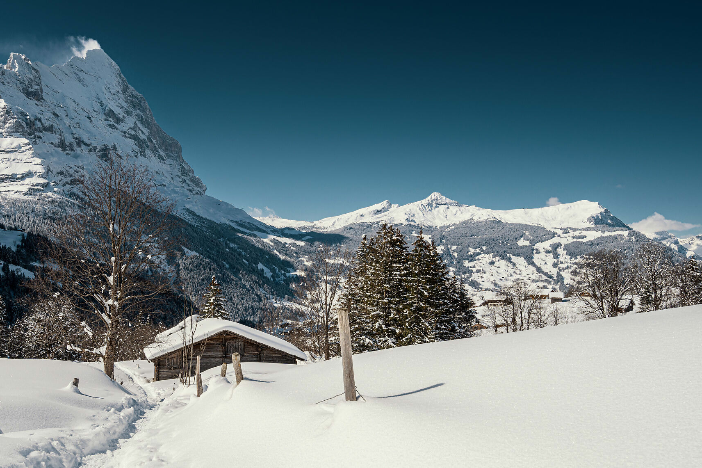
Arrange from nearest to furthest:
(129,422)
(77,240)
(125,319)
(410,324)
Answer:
(129,422)
(77,240)
(125,319)
(410,324)

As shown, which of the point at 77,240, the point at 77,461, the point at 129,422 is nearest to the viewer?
the point at 77,461

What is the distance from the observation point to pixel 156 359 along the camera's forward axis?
2794 cm

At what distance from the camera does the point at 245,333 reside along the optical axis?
29.2 m

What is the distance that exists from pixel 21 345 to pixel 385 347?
6210cm

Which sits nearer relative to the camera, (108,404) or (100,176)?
(108,404)

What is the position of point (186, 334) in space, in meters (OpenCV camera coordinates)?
(-13.04, 7.97, 28.02)

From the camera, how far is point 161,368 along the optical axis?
94.7ft

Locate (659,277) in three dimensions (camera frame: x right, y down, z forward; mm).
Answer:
(34539, 4939, 41925)

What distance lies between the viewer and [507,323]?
58.6 meters

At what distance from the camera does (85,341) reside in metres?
19.8

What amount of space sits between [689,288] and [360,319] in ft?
136

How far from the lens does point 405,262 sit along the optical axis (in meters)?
28.3

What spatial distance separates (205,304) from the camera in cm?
4776

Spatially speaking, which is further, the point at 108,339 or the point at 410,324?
the point at 410,324

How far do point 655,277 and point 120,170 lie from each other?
52.0 m

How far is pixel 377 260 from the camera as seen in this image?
96.4ft

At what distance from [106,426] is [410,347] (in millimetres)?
9634

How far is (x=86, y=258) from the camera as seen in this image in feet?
52.6

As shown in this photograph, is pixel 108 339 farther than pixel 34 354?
No

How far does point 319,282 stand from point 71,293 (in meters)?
15.7

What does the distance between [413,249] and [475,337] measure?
1725 centimetres

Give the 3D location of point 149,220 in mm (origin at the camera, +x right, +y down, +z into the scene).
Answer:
(-9929, -648, 17468)
